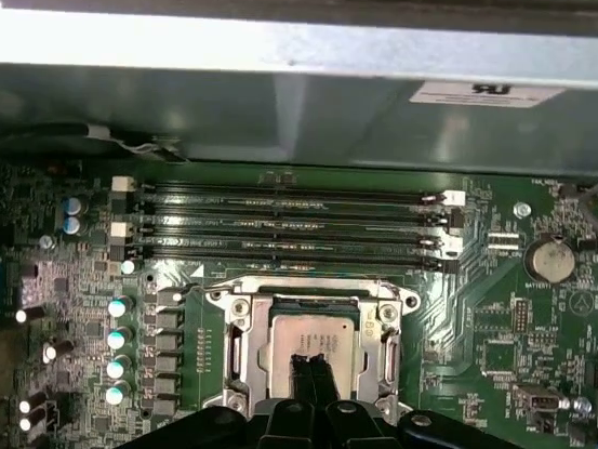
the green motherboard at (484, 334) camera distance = 212 millimetres.
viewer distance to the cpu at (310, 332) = 201 millimetres.
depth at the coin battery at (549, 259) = 207 millimetres.
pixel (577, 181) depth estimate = 212 millimetres.
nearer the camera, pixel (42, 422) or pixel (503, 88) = Pixel (503, 88).
